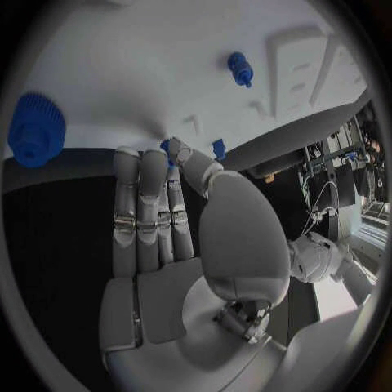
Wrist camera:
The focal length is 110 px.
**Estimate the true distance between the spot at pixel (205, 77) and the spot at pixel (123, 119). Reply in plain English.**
Going straight from the spot at pixel (205, 77) to the spot at pixel (123, 119) covers 74 mm.

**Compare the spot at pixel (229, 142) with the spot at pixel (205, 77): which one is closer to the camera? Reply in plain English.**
Of the two, the spot at pixel (229, 142) and the spot at pixel (205, 77), the one nearest the camera is the spot at pixel (205, 77).

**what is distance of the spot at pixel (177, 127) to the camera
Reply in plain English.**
The distance between the lens and the spot at pixel (177, 127) is 115 mm.

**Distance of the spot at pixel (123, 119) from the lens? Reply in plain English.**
The z-distance from the camera to the spot at pixel (123, 119) is 77 mm.

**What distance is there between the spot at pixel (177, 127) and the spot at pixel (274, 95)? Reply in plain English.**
The estimated distance from the spot at pixel (274, 95) to the spot at pixel (177, 127) is 112 mm.

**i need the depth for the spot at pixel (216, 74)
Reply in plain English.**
The distance from the camera to the spot at pixel (216, 74) is 62 mm.

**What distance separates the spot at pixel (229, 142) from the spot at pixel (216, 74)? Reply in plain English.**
Measured in 3D, the distance from the spot at pixel (229, 142) to the spot at pixel (216, 74) is 135 mm.

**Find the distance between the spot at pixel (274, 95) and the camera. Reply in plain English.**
Along the camera's viewing axis, the spot at pixel (274, 95) is 78 mm out.

